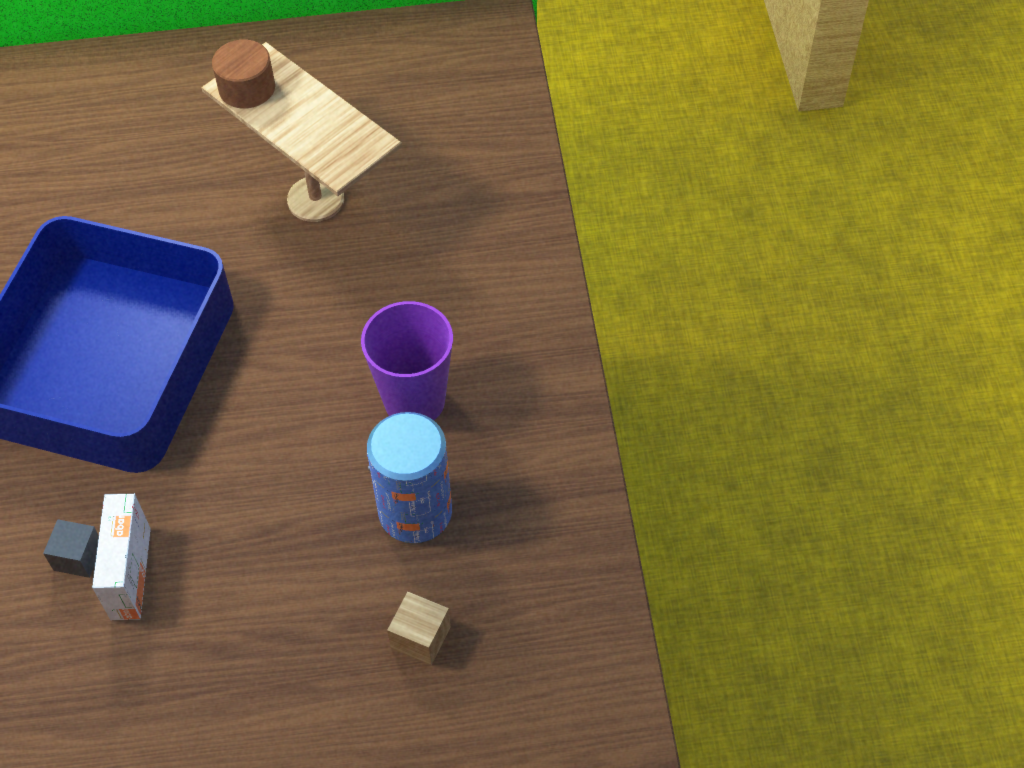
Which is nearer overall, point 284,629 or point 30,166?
point 284,629

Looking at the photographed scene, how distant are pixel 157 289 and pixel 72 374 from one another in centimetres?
12.1

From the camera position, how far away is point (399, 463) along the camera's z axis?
1.272 m

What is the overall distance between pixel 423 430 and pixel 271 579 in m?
0.200

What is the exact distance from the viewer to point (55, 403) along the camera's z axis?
144.9 cm

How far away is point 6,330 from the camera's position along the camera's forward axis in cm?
146.2

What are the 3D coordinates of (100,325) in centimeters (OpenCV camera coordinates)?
(-39.9, -5.7, 149.7)

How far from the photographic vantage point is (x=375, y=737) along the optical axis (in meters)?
1.272

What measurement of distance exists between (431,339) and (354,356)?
4.06 inches

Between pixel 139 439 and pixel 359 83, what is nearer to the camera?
pixel 139 439

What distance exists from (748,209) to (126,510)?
1.506 metres

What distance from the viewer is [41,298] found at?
1.515 m

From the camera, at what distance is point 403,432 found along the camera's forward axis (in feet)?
4.226

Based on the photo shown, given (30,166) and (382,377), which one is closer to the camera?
(382,377)

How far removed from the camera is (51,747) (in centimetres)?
127.1

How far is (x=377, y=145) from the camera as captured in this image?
4.756 feet

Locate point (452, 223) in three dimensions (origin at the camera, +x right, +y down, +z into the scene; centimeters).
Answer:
(-6.0, -16.3, 156.3)
